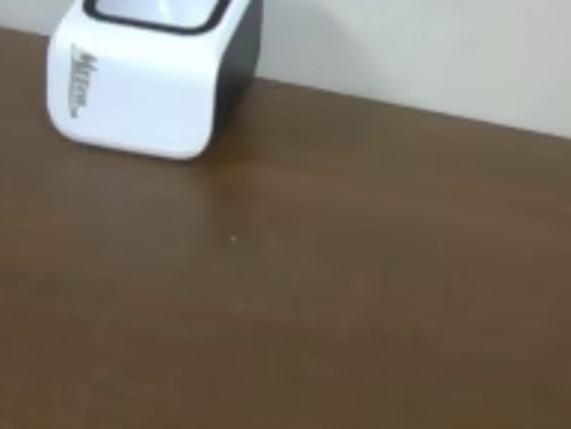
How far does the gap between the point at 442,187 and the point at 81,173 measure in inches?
7.53

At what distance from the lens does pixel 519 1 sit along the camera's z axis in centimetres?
59.3

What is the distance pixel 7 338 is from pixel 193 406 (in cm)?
8.5

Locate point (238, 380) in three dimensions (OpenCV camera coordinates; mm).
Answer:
(-16, 65, 390)

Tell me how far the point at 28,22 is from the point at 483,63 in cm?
31.3

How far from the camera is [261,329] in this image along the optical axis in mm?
418

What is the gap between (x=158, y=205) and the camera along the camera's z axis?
1.670 ft

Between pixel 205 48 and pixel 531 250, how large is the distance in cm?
19.9

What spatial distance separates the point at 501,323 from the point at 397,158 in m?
0.168

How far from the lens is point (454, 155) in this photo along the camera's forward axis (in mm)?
579

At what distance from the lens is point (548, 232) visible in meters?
0.503

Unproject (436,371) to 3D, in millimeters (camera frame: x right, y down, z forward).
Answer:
(63, 65, 395)

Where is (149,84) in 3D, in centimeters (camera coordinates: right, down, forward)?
(-6.6, -6.8, 52.9)

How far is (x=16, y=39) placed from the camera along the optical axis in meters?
0.691

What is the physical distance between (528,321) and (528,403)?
0.060 meters

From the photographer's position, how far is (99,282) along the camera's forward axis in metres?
0.446

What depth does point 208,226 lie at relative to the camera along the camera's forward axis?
1.610 ft

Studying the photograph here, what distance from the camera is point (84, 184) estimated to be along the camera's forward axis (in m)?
0.524
